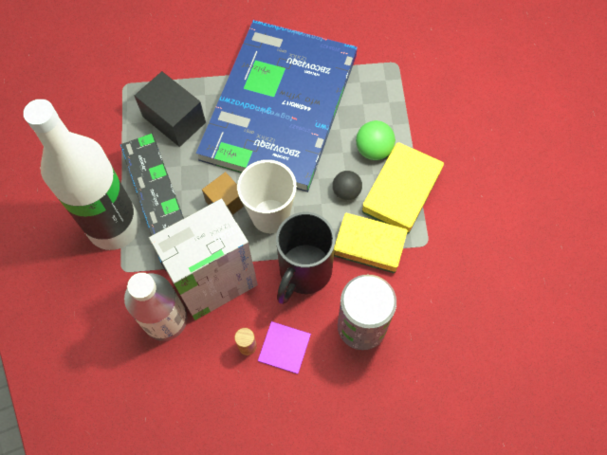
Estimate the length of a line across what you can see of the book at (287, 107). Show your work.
Real span ≈ 17.3 cm
Opposite edges: (225, 85), (332, 123)
Apparent span = √((332 - 225)² + (123 - 85)²) = 114 px
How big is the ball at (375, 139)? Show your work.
Real span ≈ 5.5 cm
Opposite edges: (375, 120), (375, 159)
Apparent span = 159 - 120 = 39 px
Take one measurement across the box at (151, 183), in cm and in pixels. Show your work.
Real span ≈ 4.8 cm
Opposite edges: (136, 189), (169, 178)
Apparent span = √((169 - 136)² + (189 - 178)²) = 35 px
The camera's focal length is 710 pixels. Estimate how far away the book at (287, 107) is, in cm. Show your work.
Distance from the camera = focal length × real span / apparent span = 710 × 17.3 / 114 = 107.7 cm
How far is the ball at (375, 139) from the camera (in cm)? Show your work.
Distance from the camera = focal length × real span / apparent span = 710 × 5.5 / 39 = 100.1 cm
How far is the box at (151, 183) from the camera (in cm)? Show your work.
Distance from the camera = focal length × real span / apparent span = 710 × 4.8 / 35 = 97.4 cm
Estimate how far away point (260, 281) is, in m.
0.971
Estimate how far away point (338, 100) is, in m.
1.054
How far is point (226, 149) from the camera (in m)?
1.023
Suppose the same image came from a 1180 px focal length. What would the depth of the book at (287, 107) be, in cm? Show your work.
Distance from the camera = focal length × real span / apparent span = 1180 × 17.3 / 114 = 179.1 cm
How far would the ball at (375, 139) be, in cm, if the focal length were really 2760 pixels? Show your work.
Distance from the camera = focal length × real span / apparent span = 2760 × 5.5 / 39 = 389.2 cm
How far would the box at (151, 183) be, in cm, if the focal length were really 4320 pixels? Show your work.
Distance from the camera = focal length × real span / apparent span = 4320 × 4.8 / 35 = 592.5 cm
